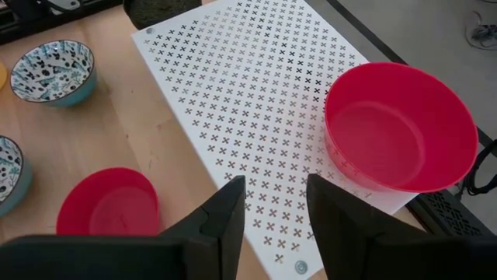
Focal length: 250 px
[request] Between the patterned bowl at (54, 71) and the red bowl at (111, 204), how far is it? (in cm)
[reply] That's roughly 25.8 centimetres.
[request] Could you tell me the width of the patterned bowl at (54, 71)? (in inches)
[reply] 4.8 inches, roughly.
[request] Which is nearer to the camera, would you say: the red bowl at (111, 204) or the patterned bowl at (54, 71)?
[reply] That would be the red bowl.
